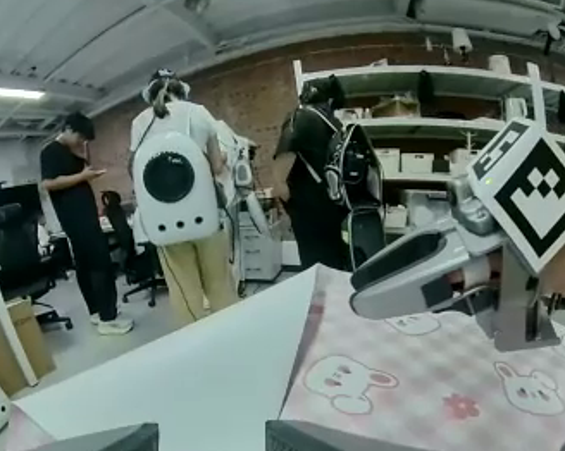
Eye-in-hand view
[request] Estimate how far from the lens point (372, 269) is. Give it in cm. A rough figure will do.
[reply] Approx. 26 cm
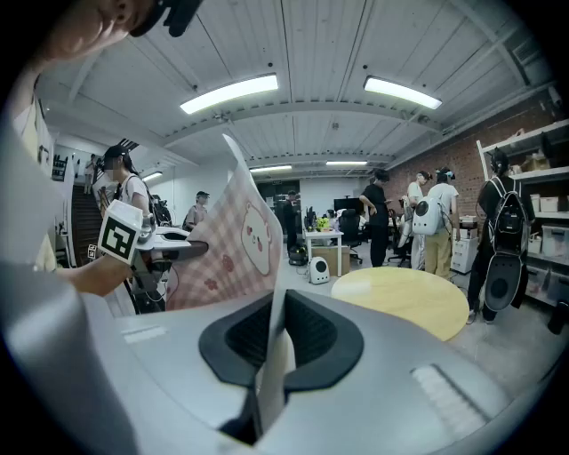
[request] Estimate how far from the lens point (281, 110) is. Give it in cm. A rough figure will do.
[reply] Approx. 168 cm
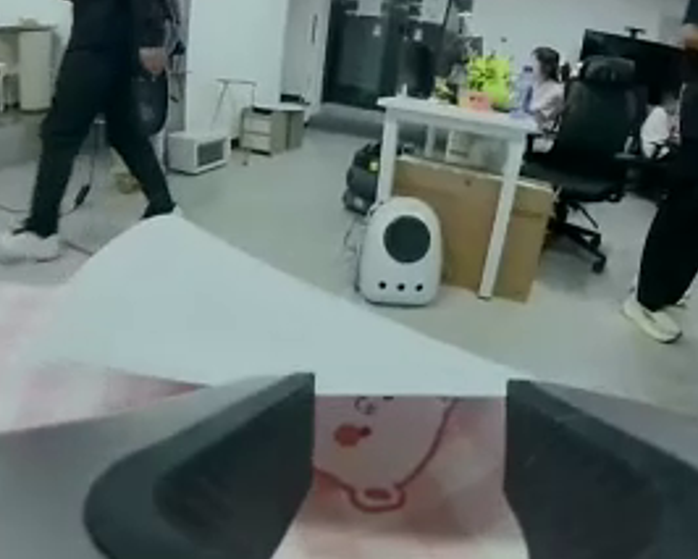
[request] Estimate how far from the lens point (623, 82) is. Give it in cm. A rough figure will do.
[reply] Approx. 165 cm
